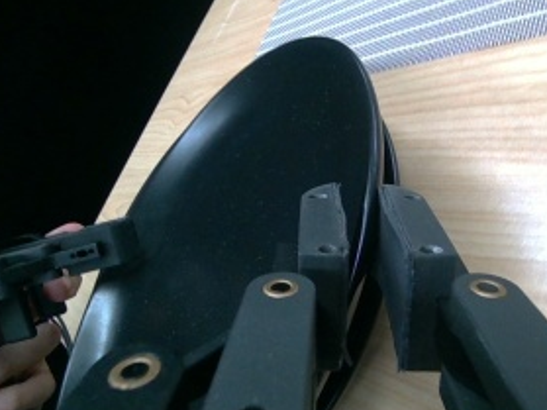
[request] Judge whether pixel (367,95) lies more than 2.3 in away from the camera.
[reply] yes
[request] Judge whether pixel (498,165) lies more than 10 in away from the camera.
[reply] no
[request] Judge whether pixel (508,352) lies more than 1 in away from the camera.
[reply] yes
